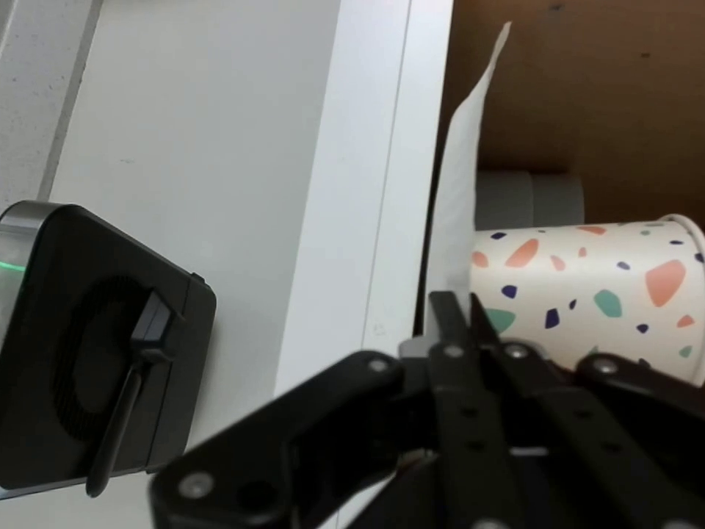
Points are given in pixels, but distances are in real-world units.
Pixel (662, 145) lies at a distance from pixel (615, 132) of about 0.036 m.
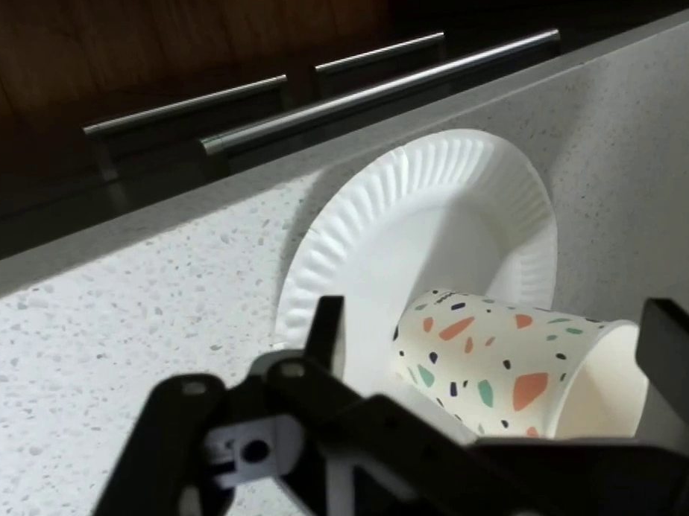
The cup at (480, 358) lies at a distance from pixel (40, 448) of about 0.179 m.
